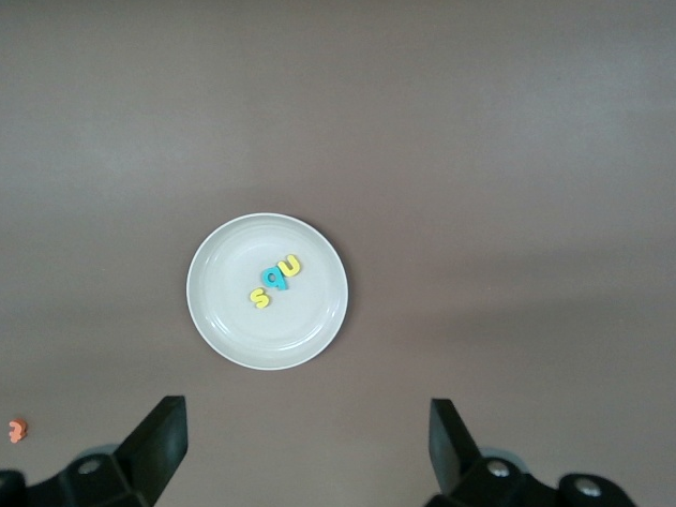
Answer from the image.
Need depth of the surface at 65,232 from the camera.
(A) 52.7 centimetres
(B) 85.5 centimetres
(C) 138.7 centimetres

(A) 52.7 centimetres

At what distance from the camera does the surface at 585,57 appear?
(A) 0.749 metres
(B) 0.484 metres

(B) 0.484 metres

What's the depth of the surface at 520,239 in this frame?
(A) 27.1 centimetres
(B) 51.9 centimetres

(B) 51.9 centimetres

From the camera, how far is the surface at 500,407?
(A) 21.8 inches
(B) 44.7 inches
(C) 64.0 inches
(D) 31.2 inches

(A) 21.8 inches

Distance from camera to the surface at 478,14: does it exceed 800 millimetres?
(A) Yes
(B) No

(B) No

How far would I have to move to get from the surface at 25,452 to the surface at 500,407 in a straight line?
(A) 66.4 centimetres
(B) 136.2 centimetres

(A) 66.4 centimetres

